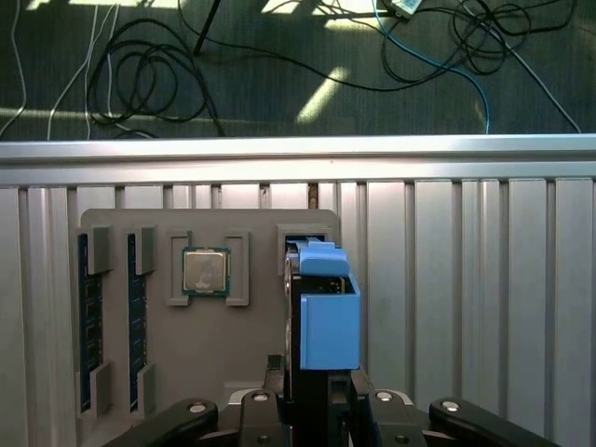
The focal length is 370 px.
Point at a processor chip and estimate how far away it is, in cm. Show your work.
Position in the image: (206, 265)
Edge pixels: (183, 270), (229, 272)
Apparent size = sqrt((229 - 183)^2 + (272 - 270)^2) = 46 px
Real size: about 3.5 cm
Distance = focal length * real size / apparent size = 370 * 3.5 / 46 = 28.2 cm
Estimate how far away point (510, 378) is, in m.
0.31
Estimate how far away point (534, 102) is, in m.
1.15
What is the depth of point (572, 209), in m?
0.30
